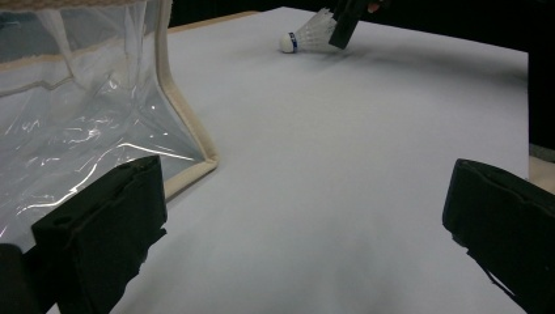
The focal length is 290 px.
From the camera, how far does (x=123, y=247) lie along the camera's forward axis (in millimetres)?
69

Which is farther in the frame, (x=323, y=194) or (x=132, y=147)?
(x=132, y=147)

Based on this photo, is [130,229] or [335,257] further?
[335,257]

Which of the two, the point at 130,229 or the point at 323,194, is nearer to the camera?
the point at 130,229

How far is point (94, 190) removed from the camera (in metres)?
0.068

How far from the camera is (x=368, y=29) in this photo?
557 mm

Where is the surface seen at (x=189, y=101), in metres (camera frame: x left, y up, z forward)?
(0.089, 0.056, 0.286)

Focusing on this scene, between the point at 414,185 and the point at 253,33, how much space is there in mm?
404

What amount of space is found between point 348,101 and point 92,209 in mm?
278

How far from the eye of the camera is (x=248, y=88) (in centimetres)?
31.6

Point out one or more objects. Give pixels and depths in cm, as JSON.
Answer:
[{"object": "shuttlecock", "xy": [308, 34], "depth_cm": 41.8}]

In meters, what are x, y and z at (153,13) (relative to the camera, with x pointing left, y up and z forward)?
(0.072, 0.084, 0.164)

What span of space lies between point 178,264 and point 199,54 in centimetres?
33.1

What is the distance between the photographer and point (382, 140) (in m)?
0.246

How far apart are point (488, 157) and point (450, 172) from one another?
1.96 inches

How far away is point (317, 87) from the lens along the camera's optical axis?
1.075ft

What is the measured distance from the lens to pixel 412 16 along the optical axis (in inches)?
25.13

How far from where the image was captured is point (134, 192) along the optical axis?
7.4cm
